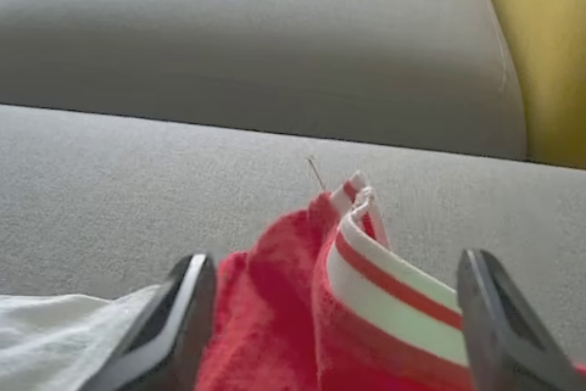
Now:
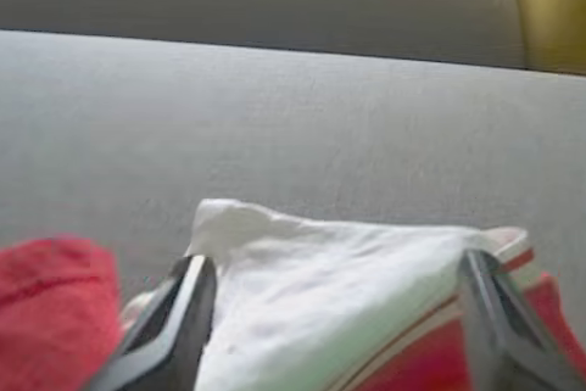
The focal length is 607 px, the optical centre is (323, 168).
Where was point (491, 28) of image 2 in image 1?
[494, 113]
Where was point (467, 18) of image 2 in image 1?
[470, 102]
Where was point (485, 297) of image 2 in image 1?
on the gripper
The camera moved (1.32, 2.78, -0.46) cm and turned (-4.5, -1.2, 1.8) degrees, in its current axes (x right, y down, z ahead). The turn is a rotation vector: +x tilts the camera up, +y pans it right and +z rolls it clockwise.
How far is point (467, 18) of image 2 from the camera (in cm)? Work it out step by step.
In image 1: (470, 102)
Lens distortion: small
With the camera's turn undone = (470, 102) rotated by (4.5, 1.2, -1.8) degrees = (482, 48)
Disparity in y = 48 - 18 = 30 px
Pixels from centre = 48 - 168 = -120 px
Depth = (focal length × move down - pixels from centre × move ahead) / disparity = (607 × 2.78 - (-120) × (-0.46)) / 30 = (1687.46 - 55.2) / 30 = 1632.26 / 30 = 54.4 cm
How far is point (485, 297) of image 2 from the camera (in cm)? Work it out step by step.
In image 1: it moves with the camera, so can't triangulate
Depth ≈ 9.1 cm
